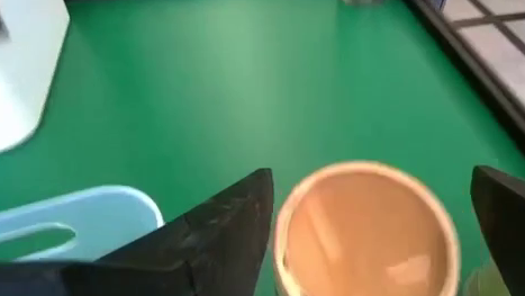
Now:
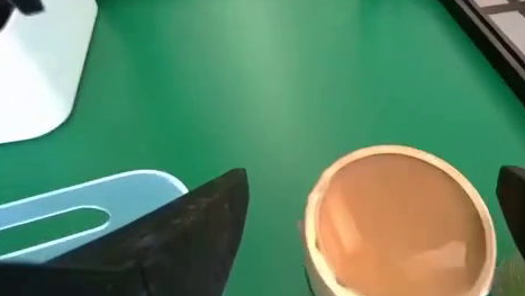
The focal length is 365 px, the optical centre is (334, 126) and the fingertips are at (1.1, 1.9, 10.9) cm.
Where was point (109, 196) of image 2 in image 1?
[75, 213]
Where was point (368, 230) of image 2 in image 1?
[336, 247]
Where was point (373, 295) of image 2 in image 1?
out of view
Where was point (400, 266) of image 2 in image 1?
[367, 281]
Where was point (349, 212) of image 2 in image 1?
[316, 229]
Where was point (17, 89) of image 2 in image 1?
out of view
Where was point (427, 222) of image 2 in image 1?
[394, 238]
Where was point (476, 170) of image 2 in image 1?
[447, 183]
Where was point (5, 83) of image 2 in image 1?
out of view
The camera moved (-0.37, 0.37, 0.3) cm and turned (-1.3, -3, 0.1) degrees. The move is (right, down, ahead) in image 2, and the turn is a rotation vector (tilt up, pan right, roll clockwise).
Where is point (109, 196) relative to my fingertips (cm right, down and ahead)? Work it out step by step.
Match in image 1: (75, 213)
Lens distortion: small
With the camera's turn undone = (75, 213) rotated by (1.3, 3, -0.1) degrees = (104, 202)
Parallax in y = 202 − 196 = 6 px, too small to triangulate
Estimated depth ≈ 15.7 cm
Right of the camera = (x − centre x) × depth / focal length = (109 − 334) × 15.7 / 365 = -9.7 cm
Down from the camera = (y − centre y) × depth / focal length = (196 − 126) × 15.7 / 365 = 3.0 cm
From the fingertips = (right, down, depth) − fingertips = (-9.7, 3.0, 15.7) − (1.1, 1.9, 10.9) = (-10.8, 1.1, 4.8) cm
Between the fingers? no
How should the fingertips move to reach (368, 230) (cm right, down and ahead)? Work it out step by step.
Match in image 1: (336, 247)
Lens distortion: small, but there's too little parallax to triangulate reliably
Estimated depth ≈ 11.9 cm
Right of the camera = (x − centre x) × depth / focal length = (368 − 334) × 11.9 / 365 = 1.1 cm
Down from the camera = (y − centre y) × depth / focal length = (230 − 126) × 11.9 / 365 = 3.4 cm
From the fingertips = (right, down, depth) − fingertips = (1.1, 3.4, 11.9) − (1.1, 1.9, 10.9) = (0.0, 1.5, 1.0) cm
Between the fingers? maybe
